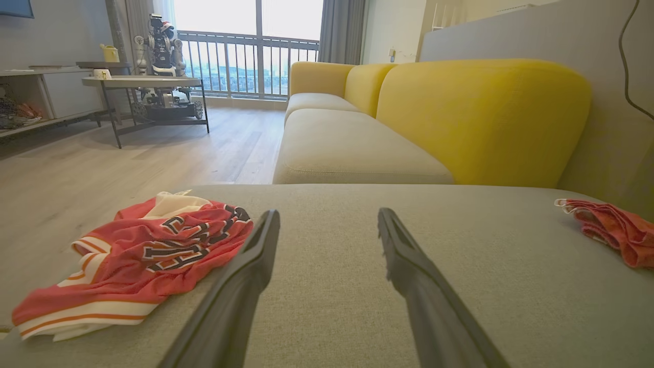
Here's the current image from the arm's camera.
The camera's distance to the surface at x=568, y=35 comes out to 753mm.
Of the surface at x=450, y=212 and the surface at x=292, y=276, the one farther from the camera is the surface at x=450, y=212.
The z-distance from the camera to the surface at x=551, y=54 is 819mm.
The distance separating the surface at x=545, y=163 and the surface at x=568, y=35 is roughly 433mm.
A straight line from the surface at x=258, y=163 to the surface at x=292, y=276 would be 1496mm long.
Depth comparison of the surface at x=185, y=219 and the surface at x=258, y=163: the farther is the surface at x=258, y=163.
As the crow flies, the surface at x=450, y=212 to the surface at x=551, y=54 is 845mm.
